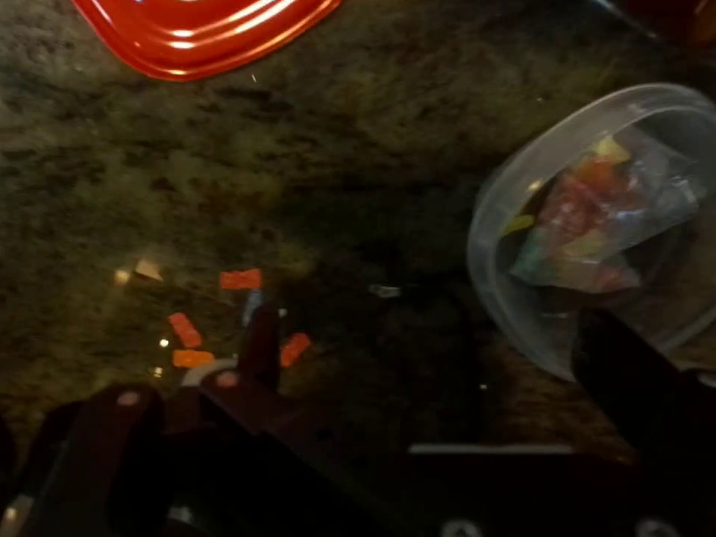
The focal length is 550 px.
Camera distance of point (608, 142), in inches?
13
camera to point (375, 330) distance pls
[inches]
16
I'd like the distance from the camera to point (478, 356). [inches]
17
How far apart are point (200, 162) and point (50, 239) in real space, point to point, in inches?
4
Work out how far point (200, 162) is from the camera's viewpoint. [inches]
13
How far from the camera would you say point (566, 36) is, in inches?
14
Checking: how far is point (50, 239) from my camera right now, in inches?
13
